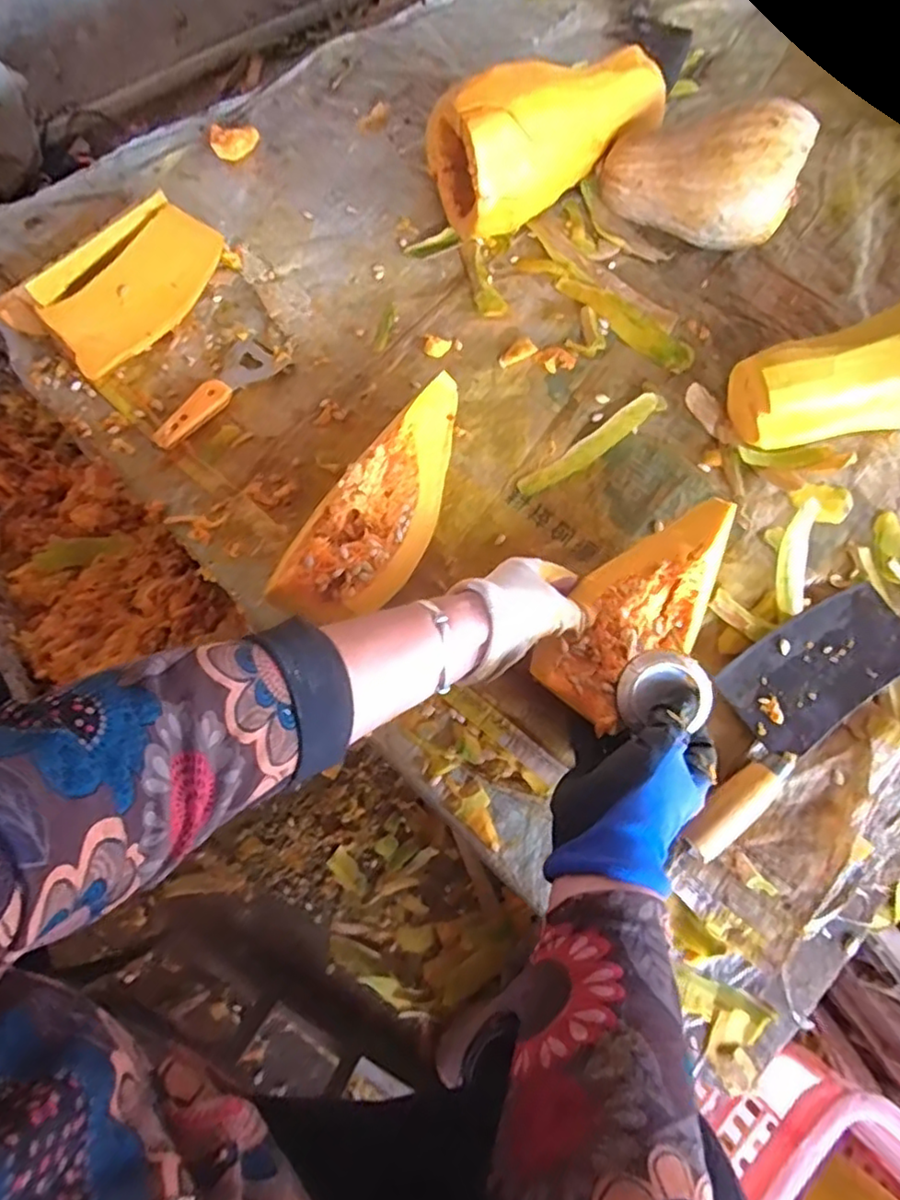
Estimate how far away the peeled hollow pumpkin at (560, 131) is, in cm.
62.3
